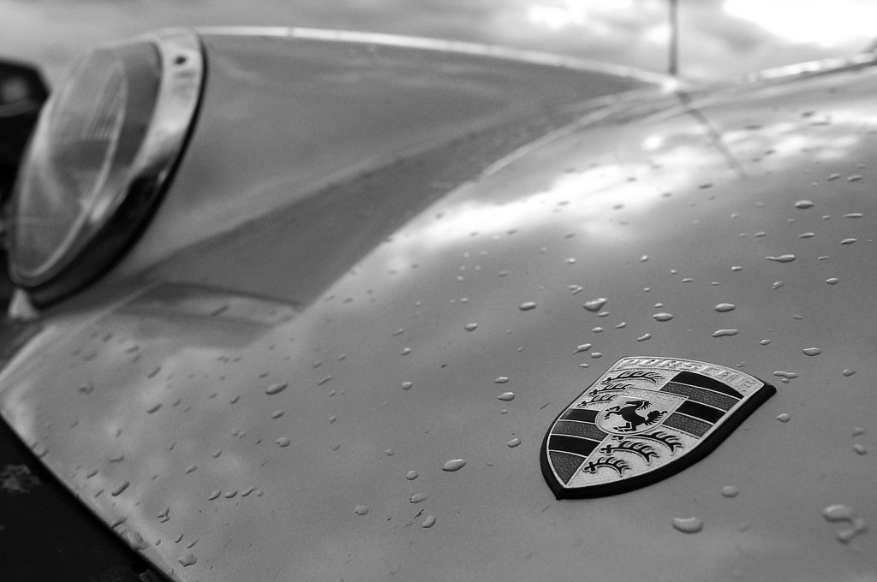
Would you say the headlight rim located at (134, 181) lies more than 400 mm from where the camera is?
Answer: Yep
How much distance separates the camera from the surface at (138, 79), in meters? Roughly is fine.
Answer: 0.99 m
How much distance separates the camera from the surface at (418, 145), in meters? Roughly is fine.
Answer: 0.99 m
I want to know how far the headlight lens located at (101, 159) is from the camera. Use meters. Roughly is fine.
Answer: 0.96 m
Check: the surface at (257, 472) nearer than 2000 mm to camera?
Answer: Yep
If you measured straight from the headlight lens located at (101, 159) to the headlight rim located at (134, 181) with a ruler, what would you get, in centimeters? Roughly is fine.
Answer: 3 cm
